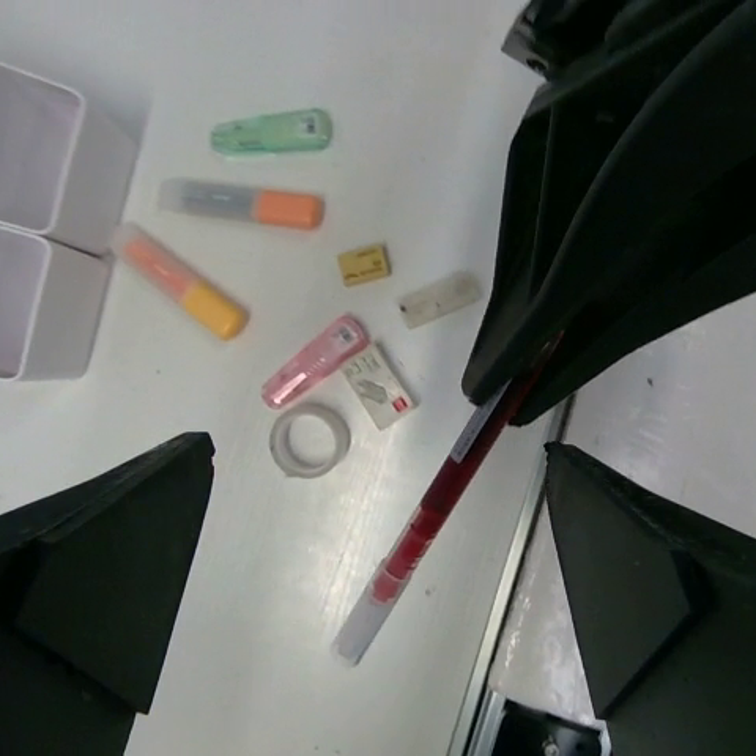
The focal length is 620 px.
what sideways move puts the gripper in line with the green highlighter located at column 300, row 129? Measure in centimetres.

6.7 centimetres to the left.

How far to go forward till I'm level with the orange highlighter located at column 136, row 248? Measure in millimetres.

Roughly 272 millimetres.

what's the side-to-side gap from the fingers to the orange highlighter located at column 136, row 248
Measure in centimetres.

18.6 centimetres to the left.

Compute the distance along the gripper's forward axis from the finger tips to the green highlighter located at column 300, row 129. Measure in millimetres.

Roughly 330 millimetres.

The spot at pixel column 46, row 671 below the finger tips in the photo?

Yes.

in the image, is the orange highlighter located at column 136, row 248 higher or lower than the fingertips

Higher.

